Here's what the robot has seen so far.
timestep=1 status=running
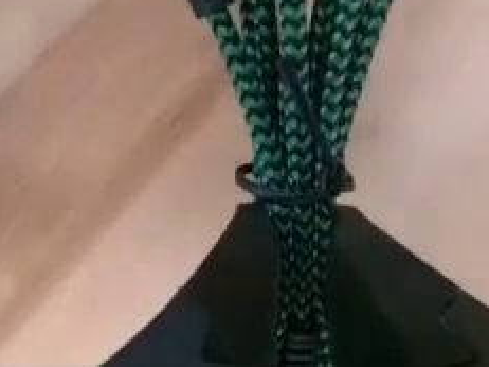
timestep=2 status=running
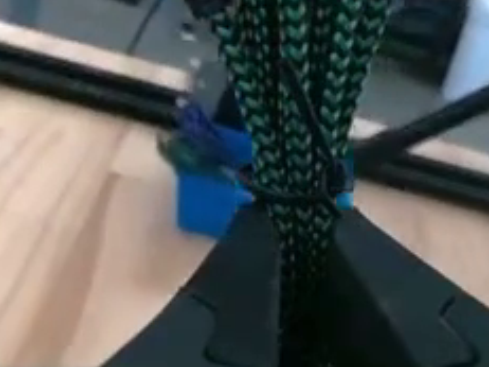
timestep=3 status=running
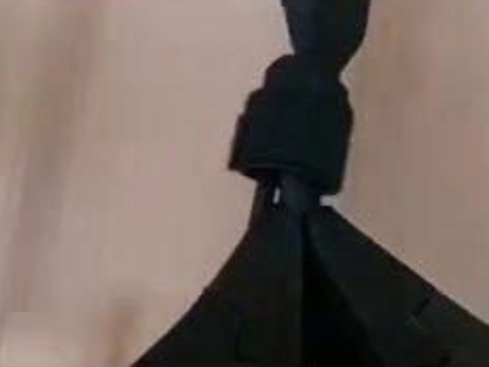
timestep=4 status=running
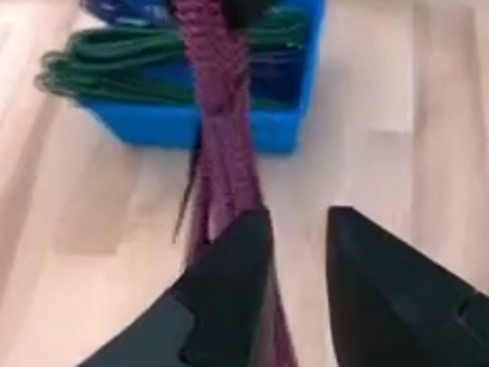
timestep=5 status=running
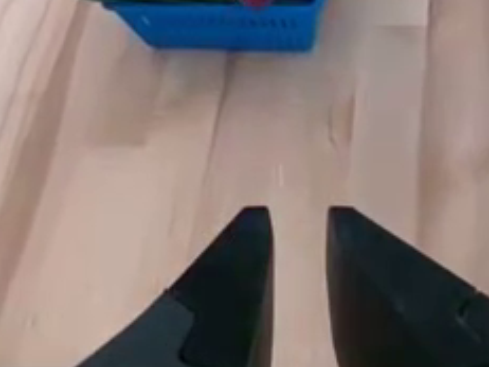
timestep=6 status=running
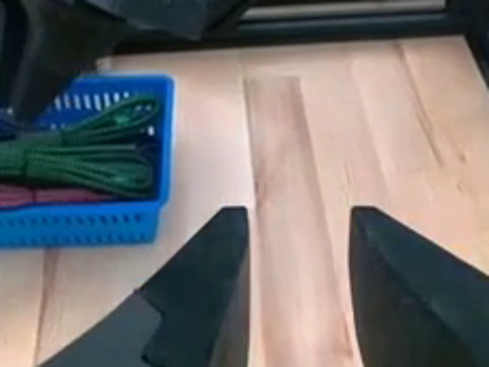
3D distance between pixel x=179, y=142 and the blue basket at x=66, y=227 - 12 centimeters
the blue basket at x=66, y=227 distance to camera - 43 centimeters
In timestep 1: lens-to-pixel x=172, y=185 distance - 14 centimeters
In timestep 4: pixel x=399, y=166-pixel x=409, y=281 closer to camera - pixel x=409, y=281
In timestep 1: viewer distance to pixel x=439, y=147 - 13 centimeters
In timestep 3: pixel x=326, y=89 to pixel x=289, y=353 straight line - 6 centimeters
